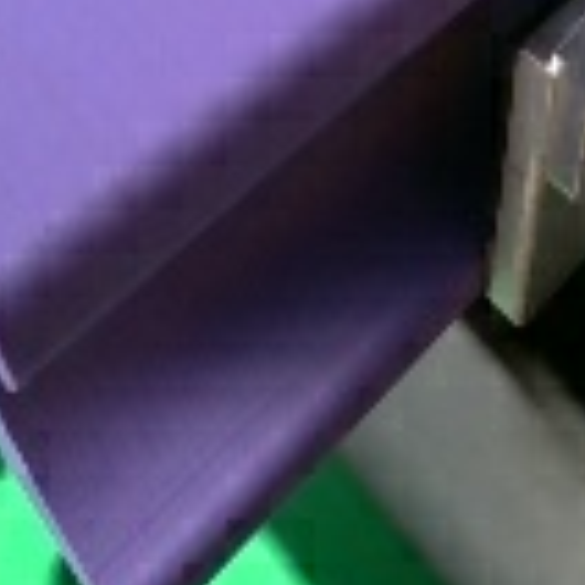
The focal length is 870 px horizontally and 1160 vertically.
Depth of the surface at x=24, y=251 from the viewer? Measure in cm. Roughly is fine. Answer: Close to 9 centimetres.
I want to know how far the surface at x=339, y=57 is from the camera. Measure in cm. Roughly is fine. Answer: The surface at x=339, y=57 sits about 10 centimetres away.
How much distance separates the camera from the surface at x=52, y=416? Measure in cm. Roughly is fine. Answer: Depth: 12 centimetres.
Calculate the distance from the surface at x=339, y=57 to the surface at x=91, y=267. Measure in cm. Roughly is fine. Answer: My estimate is 3 centimetres.
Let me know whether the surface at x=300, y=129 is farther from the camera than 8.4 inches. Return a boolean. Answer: false
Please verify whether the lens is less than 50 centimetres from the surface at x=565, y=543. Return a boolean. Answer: true
